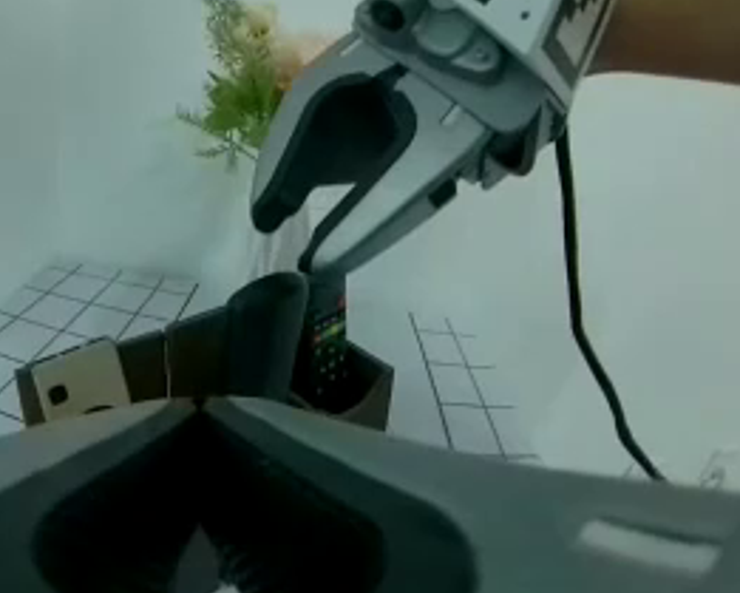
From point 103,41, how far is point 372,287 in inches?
20.18

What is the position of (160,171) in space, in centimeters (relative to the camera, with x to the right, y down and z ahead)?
(-27.6, -16.6, 51.1)

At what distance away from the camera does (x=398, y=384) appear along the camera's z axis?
0.490m

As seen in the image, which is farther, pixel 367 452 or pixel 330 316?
pixel 330 316

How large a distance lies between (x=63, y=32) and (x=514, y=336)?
0.795m

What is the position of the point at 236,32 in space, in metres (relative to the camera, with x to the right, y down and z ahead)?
(-0.096, -0.214, 0.294)

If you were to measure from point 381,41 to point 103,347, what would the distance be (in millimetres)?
199

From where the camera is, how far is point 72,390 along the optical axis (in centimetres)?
16.1

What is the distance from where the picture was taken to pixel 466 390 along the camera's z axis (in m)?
0.508

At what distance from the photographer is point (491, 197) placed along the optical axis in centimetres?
59.1

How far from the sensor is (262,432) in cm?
9.3

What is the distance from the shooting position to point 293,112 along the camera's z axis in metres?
0.205

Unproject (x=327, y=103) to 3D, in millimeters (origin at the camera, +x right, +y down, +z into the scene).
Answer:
(-17, -97, 205)

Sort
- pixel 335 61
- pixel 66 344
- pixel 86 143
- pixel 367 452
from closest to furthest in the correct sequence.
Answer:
pixel 367 452
pixel 335 61
pixel 66 344
pixel 86 143

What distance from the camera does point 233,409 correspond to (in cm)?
10.2

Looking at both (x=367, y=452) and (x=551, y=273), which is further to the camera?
(x=551, y=273)

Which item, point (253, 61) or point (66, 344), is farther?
point (66, 344)

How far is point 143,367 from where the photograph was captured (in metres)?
0.206

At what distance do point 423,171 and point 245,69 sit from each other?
0.219 meters

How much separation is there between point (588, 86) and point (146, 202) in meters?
0.626

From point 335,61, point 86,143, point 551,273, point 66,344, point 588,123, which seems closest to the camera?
point 335,61

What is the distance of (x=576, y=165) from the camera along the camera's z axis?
0.590 meters

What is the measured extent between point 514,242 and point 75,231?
64.2cm
